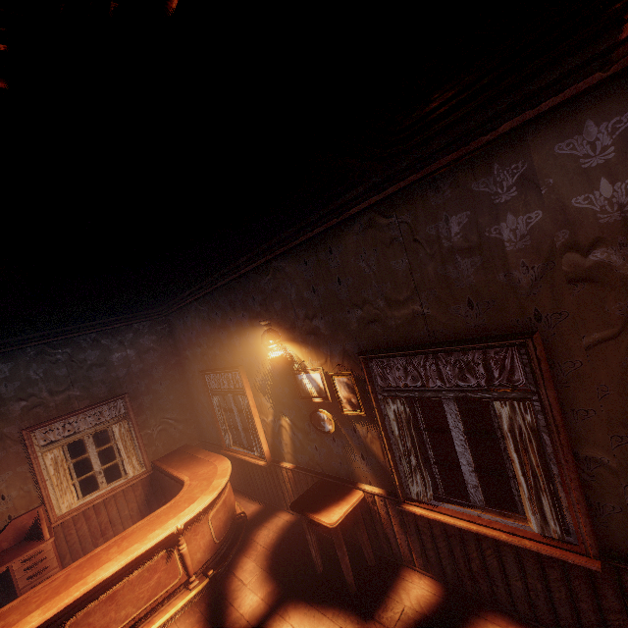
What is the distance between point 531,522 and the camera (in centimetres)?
241

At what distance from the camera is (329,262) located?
3.32 m

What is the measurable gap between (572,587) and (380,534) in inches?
72.0

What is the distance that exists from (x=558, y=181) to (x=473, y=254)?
638mm

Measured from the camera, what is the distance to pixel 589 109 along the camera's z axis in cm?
175

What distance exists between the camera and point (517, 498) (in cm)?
252

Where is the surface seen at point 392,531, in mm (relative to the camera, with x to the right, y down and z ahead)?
(871, 2427, 3506)

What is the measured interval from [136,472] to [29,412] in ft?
6.88

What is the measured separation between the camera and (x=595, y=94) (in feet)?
5.66

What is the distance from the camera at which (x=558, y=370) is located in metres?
2.12

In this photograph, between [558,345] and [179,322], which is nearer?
[558,345]

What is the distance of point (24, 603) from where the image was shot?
3.21m

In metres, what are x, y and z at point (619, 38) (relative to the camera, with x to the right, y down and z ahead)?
(1.52, -1.37, 1.56)

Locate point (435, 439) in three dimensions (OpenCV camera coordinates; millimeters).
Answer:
(2278, 2352, 5902)

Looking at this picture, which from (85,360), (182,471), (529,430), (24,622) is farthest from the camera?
(85,360)

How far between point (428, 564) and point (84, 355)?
6.34m

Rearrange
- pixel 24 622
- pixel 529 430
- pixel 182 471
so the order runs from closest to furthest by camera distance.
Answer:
pixel 529 430, pixel 24 622, pixel 182 471

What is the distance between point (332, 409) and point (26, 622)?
349 centimetres

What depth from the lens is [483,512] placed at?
2.70 metres

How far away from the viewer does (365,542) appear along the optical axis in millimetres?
3588

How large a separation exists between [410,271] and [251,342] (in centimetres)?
281

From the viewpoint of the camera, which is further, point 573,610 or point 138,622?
point 138,622
